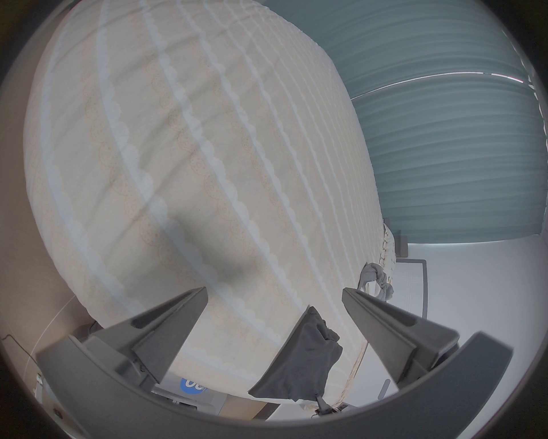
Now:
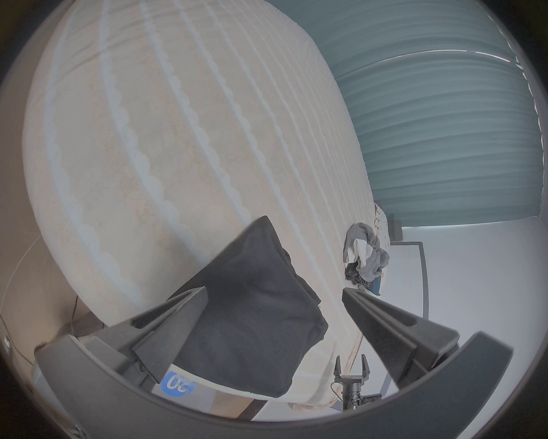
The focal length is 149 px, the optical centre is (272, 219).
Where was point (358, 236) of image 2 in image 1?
[370, 277]
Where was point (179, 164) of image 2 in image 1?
[272, 303]
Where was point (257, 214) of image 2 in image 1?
[310, 305]
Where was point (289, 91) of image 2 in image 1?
[328, 168]
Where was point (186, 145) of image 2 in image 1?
[274, 288]
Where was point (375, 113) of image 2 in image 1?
[388, 135]
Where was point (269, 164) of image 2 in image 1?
[318, 264]
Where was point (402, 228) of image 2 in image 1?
[408, 244]
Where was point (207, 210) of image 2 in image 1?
[287, 320]
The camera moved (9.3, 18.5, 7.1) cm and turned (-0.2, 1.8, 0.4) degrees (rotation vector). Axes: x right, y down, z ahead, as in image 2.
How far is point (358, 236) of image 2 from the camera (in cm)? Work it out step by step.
In image 1: (370, 277)
Lens distortion: too large to triangulate
Depth ≈ 48.4 cm
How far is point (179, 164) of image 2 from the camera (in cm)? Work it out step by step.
In image 1: (272, 303)
Lens distortion: too large to triangulate
Depth ≈ 13.7 cm
